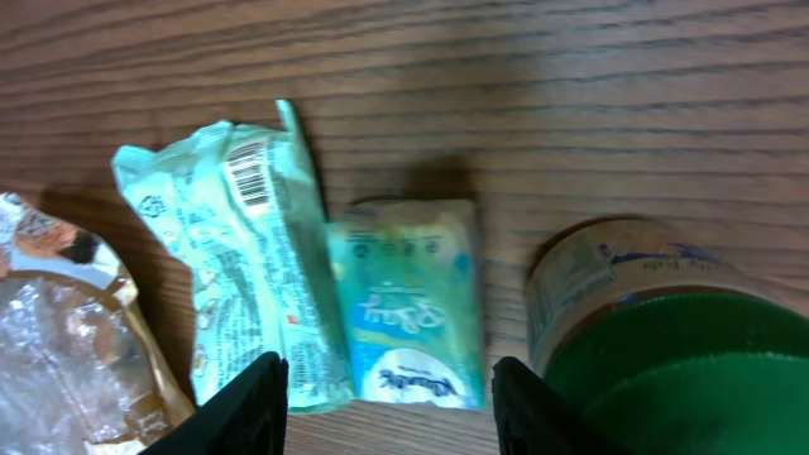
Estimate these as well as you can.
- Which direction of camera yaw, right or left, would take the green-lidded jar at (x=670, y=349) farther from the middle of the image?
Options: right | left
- left
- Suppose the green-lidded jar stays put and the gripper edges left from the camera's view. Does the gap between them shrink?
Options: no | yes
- no
